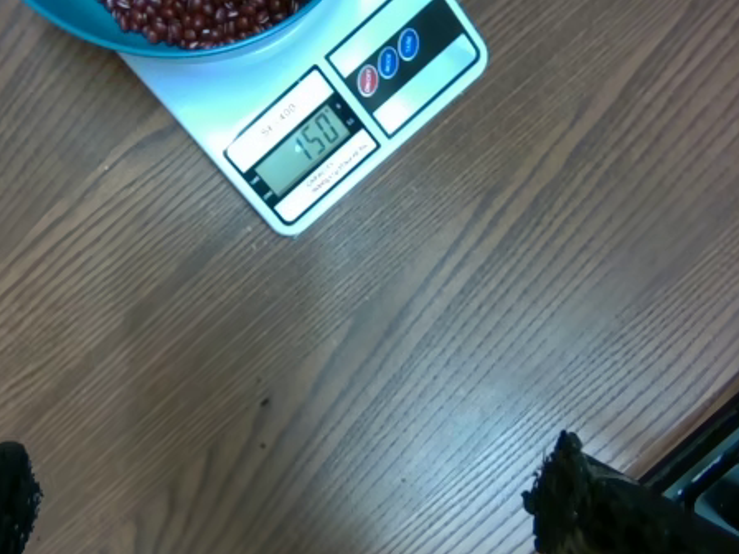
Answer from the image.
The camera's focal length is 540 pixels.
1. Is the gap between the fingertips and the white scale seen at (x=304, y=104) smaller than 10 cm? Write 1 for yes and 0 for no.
0
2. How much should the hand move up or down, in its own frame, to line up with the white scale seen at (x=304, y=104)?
up: 3.3 cm
